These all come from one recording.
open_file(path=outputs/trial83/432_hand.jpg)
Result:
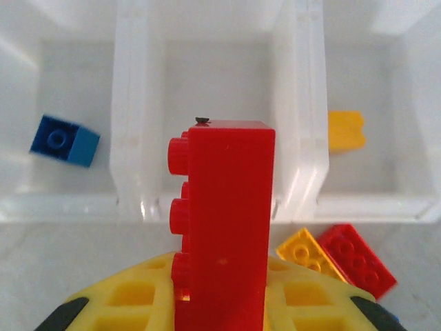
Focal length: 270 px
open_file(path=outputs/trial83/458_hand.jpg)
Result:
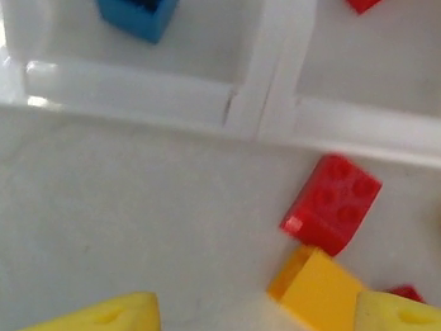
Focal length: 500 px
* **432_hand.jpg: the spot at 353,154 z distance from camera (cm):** 25
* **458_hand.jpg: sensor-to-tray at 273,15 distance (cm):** 20
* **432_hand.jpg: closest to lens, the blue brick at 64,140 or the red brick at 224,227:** red brick
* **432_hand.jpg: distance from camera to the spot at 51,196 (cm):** 20
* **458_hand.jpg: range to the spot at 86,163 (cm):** 26
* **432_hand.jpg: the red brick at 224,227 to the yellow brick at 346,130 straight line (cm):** 20
